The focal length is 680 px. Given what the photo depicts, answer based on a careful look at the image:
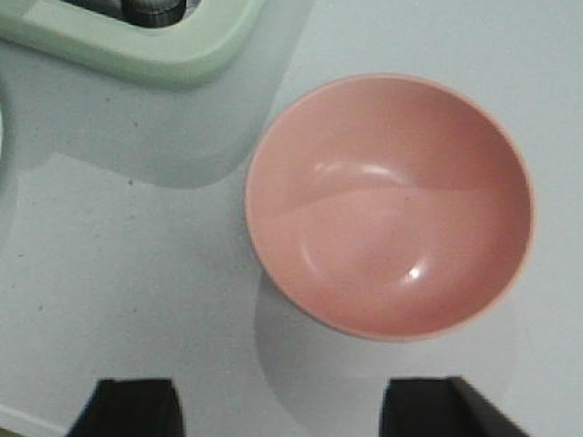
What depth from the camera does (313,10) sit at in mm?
426

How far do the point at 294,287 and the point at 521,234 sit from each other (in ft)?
0.358

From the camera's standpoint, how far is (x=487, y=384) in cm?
34.9

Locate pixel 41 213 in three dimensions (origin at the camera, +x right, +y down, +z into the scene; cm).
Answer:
(-13.7, -0.3, 37.1)

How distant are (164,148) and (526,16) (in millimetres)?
234

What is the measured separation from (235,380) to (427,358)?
0.326ft

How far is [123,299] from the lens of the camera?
1.169ft

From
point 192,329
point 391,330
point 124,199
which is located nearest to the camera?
point 391,330

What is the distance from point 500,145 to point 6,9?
25.2 cm

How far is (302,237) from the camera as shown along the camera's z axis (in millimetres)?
360

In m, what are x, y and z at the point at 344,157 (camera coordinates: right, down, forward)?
(0.028, -0.032, 0.362)

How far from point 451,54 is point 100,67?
8.05 inches

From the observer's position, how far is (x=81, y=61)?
367mm

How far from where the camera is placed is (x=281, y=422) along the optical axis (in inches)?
13.32

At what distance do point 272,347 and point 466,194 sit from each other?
0.413 ft

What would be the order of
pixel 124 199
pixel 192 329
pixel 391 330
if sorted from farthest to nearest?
1. pixel 124 199
2. pixel 192 329
3. pixel 391 330

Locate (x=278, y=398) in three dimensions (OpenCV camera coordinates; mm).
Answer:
(-6, 91, 343)

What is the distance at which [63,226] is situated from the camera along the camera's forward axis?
0.369 m

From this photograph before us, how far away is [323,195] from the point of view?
36.4 centimetres

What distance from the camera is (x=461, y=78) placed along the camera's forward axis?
0.413m

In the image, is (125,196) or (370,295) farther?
(125,196)

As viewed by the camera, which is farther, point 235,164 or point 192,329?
point 235,164

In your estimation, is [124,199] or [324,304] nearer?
[324,304]
